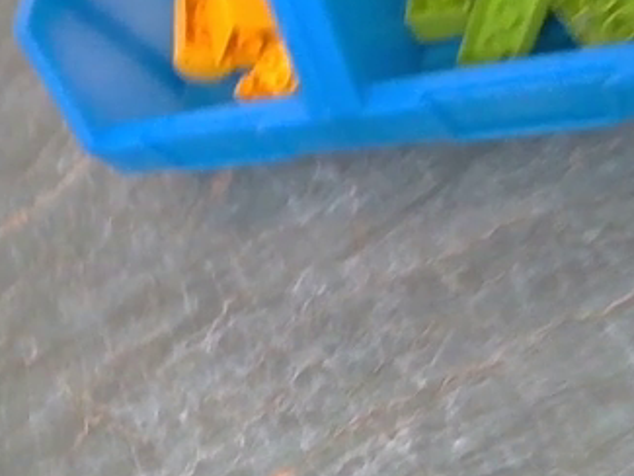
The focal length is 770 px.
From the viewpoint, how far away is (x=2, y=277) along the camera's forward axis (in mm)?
496

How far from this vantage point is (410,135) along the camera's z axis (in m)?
0.341

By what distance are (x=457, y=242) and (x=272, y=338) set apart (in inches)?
4.07

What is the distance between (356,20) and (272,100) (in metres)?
0.051

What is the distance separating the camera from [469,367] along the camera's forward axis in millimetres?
323

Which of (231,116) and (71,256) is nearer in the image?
(231,116)

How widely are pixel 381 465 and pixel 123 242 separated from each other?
0.696 feet

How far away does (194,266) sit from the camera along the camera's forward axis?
41.9 centimetres

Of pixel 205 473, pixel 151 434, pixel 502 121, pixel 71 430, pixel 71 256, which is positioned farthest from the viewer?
pixel 71 256

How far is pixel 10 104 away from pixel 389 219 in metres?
0.327

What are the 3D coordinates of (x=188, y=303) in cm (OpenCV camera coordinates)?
(-6.9, 3.6, 41.2)

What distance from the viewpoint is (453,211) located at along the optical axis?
1.159 feet

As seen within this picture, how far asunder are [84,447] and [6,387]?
0.265ft

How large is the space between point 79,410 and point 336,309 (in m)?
0.167

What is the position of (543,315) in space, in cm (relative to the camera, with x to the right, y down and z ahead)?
(9.5, 3.2, 31.6)

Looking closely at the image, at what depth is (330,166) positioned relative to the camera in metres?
0.397

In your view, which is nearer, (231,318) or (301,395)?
(301,395)

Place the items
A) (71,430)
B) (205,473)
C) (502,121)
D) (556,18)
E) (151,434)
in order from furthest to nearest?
1. (71,430)
2. (151,434)
3. (205,473)
4. (556,18)
5. (502,121)

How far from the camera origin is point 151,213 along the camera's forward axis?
44.9 centimetres

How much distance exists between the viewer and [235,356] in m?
0.385

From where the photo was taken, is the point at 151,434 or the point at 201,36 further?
the point at 201,36

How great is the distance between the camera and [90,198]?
48.0 centimetres

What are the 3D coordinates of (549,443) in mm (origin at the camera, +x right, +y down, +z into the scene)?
(93, 82, 296)
